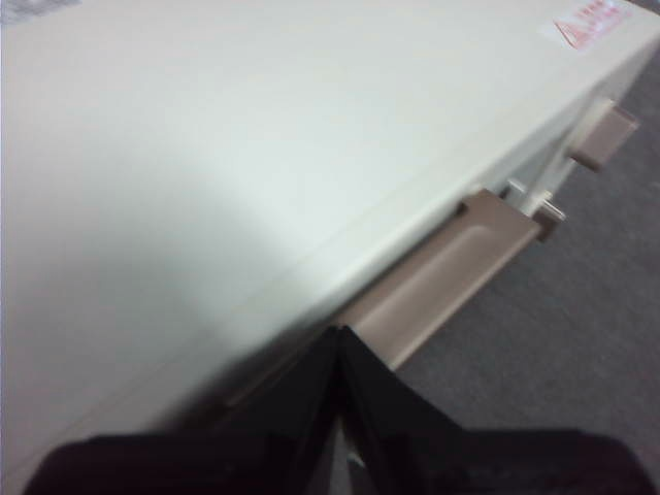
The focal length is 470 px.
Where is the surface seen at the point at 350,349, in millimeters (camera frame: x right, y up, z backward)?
(3, -24, -113)

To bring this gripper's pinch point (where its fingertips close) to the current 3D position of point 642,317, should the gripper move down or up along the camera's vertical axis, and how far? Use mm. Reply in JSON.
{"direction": "down", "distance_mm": 24}

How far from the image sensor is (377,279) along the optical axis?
152 mm

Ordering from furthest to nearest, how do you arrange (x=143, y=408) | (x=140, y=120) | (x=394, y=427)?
(x=140, y=120)
(x=143, y=408)
(x=394, y=427)

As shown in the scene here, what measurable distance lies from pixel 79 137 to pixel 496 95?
0.495ft

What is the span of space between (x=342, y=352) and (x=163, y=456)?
0.203 ft

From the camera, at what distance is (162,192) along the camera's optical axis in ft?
0.478

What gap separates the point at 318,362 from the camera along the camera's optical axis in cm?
10.6

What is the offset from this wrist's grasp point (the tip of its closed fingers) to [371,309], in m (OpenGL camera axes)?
(0.010, 0.011, -0.021)

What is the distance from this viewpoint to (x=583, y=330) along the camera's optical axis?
0.359m

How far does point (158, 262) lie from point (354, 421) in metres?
0.071

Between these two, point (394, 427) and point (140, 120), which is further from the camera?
point (140, 120)

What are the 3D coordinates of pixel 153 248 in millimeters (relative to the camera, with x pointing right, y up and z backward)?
(-53, 0, -134)

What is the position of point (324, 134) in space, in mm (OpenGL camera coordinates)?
(-5, 40, -165)

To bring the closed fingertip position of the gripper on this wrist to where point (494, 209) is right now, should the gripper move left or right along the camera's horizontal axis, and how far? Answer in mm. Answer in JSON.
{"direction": "right", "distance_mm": 56}

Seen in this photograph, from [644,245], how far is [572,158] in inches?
8.00

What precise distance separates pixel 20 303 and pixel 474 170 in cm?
14.1

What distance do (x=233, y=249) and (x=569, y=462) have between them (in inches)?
4.07

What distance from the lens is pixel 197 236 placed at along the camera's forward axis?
0.451ft

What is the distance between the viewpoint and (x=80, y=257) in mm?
131

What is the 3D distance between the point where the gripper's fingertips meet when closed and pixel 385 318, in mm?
26

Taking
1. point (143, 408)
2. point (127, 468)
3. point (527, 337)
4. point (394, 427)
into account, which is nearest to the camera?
point (127, 468)

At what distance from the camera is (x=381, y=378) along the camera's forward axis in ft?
0.319

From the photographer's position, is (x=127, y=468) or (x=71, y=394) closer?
(x=127, y=468)

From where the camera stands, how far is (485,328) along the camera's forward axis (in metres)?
0.356

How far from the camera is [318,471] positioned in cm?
9.2

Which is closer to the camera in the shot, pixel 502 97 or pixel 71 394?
pixel 71 394
